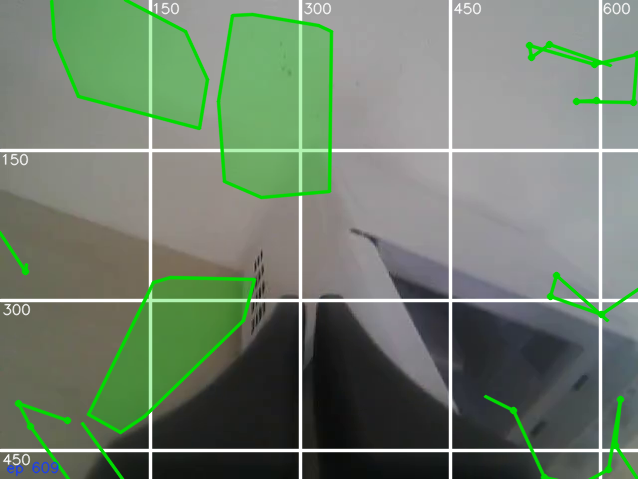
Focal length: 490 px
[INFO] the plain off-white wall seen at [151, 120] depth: 61.3 cm
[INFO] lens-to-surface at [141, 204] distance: 66.6 cm
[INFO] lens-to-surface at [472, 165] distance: 68.2 cm
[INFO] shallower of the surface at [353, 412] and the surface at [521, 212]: the surface at [353, 412]
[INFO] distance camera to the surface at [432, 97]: 63.2 cm
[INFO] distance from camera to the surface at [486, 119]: 65.2 cm
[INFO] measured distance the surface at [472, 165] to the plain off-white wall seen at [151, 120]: 42.9 cm
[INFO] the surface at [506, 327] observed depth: 57.0 cm
